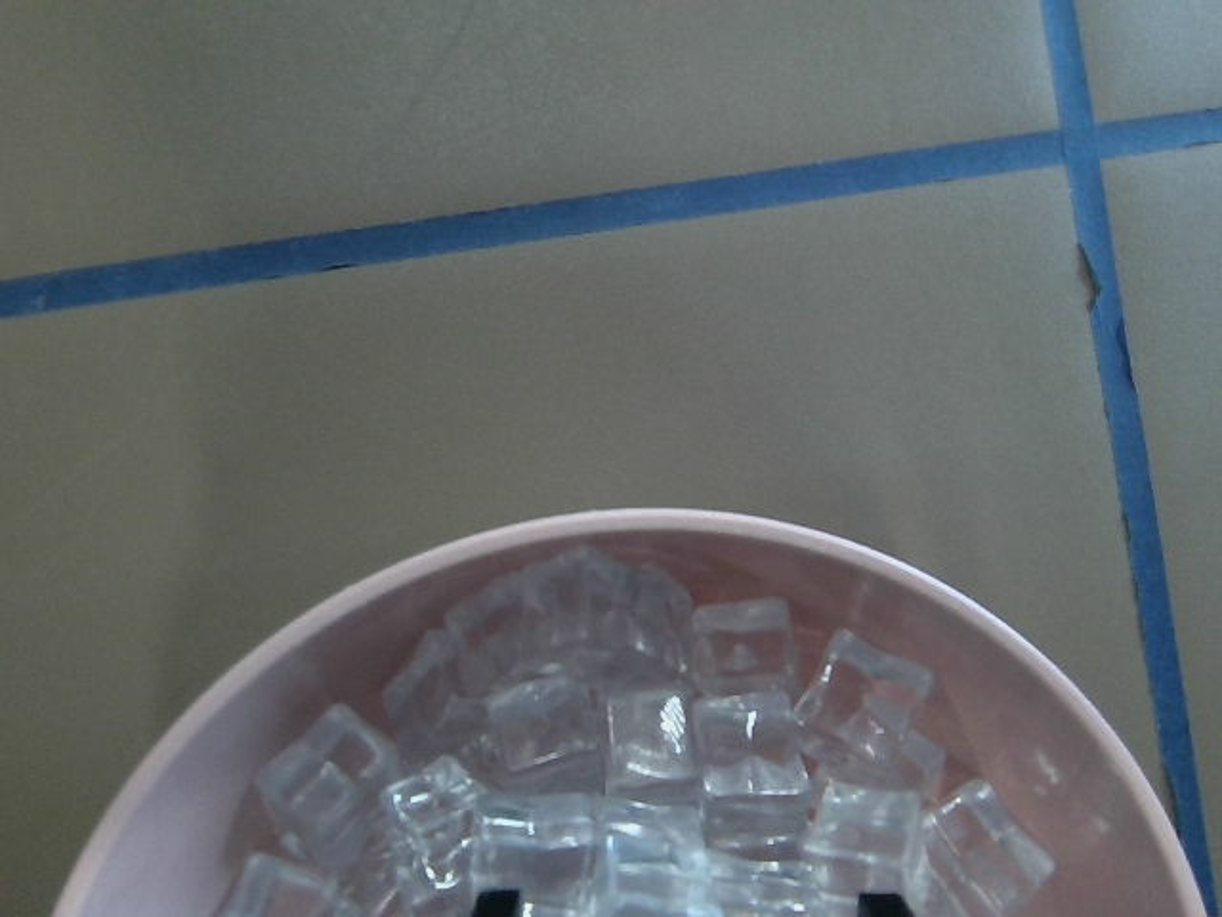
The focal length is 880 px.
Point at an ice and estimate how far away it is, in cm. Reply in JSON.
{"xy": [745, 654], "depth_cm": 19.2}
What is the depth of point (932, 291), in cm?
25.1
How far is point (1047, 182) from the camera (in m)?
0.25
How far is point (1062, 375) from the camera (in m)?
0.25
